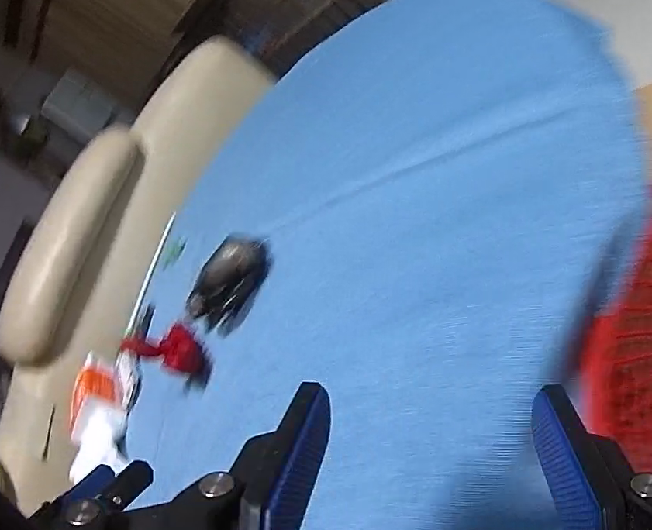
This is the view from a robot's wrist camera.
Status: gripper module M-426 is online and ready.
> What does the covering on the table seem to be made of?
Fabric
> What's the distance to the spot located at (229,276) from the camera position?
44.4cm
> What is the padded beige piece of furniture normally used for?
Sitting on
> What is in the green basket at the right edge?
The basket there is red, not green.
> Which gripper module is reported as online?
The gripper module reported online is M-426.
